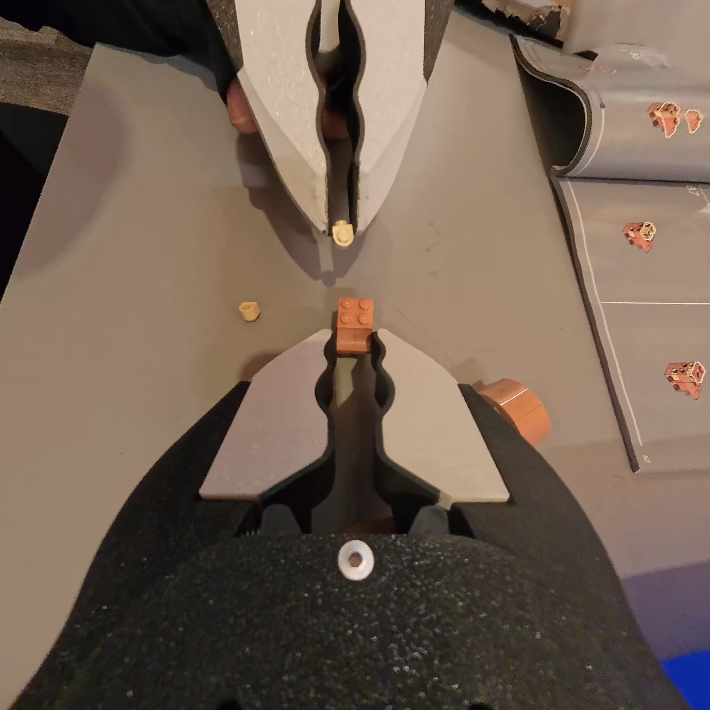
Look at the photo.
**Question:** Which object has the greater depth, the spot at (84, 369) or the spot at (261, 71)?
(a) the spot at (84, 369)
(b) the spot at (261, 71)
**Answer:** (a) the spot at (84, 369)

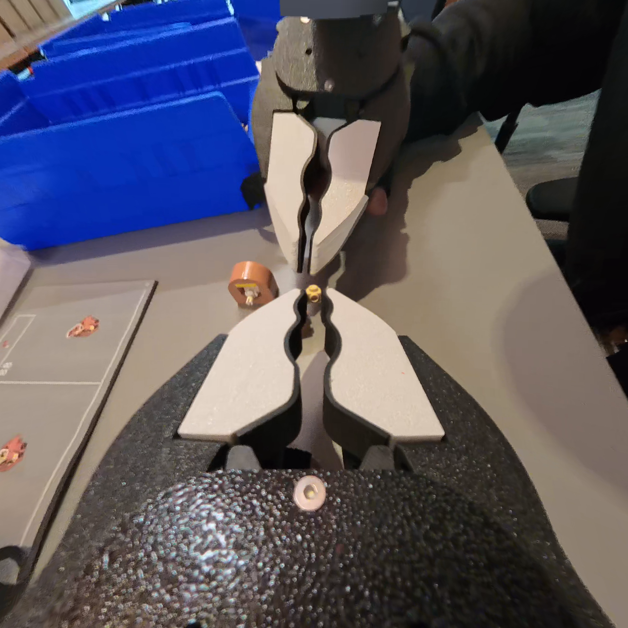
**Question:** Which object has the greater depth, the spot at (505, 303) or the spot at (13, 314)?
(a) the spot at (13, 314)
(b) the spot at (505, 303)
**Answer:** (a) the spot at (13, 314)

